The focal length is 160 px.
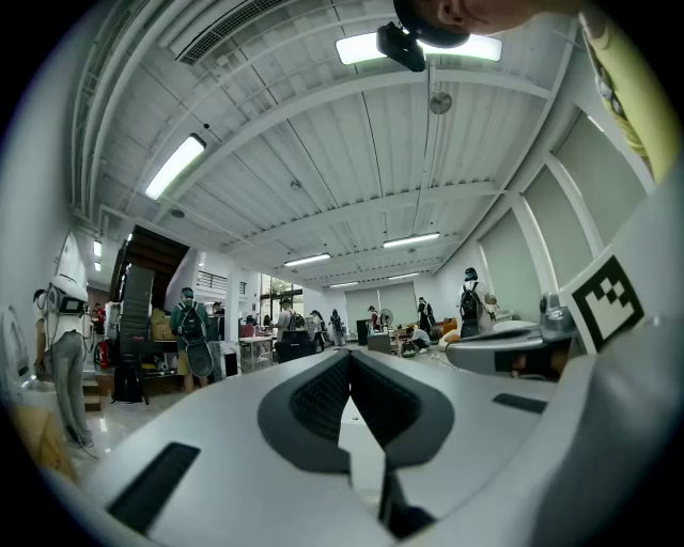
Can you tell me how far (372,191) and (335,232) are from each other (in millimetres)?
1252

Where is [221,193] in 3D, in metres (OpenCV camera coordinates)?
(-1.729, -1.122, 1.817)

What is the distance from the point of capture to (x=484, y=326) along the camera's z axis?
1.756 meters

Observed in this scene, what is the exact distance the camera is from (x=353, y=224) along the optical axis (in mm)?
3047

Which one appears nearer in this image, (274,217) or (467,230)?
(274,217)

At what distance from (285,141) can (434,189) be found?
7.029 ft

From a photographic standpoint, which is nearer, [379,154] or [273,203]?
[379,154]

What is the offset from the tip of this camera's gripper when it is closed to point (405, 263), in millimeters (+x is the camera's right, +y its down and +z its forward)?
(1943, -370, 4849)

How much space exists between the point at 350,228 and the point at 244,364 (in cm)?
402.7

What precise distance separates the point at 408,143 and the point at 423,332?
436.2cm

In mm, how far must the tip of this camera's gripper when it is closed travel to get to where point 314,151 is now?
2010

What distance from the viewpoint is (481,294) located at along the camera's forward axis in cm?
183.6

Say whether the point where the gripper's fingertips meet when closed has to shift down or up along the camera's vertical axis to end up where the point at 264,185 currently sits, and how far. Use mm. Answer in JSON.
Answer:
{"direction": "up", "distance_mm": 1231}

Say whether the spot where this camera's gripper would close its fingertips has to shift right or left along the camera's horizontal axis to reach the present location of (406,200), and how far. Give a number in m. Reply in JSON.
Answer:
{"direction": "right", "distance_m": 0.936}

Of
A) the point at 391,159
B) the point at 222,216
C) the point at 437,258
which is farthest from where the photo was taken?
the point at 437,258

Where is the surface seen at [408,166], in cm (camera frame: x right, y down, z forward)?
(82.8, -138.4, 177.5)

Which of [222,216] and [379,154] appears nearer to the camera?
[379,154]

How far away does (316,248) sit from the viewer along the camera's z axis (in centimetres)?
389.8

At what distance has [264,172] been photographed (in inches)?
66.07

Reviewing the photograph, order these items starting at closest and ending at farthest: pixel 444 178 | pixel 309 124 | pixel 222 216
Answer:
pixel 309 124
pixel 444 178
pixel 222 216

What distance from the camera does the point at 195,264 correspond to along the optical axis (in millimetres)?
2639

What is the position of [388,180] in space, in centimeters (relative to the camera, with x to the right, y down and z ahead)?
(60.8, -129.3, 201.1)

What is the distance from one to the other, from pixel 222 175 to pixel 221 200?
50.8cm

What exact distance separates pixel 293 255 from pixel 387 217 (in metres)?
2.542

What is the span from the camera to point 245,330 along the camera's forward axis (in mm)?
3655

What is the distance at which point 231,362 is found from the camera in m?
2.374

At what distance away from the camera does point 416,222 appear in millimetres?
2659
